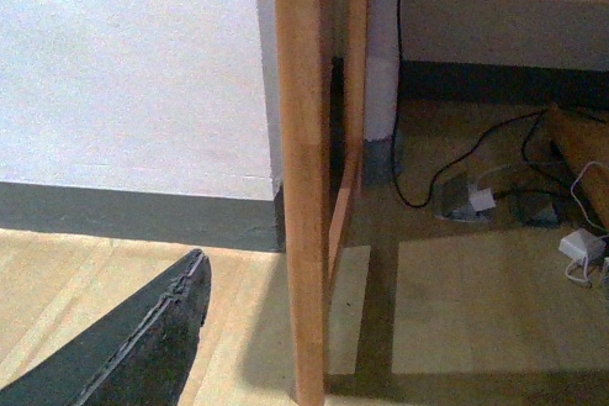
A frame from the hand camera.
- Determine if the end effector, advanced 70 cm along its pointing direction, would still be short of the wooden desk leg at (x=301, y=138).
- no
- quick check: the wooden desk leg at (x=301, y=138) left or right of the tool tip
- left
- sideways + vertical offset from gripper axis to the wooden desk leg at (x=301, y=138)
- 5.8 cm left; 11.6 cm down
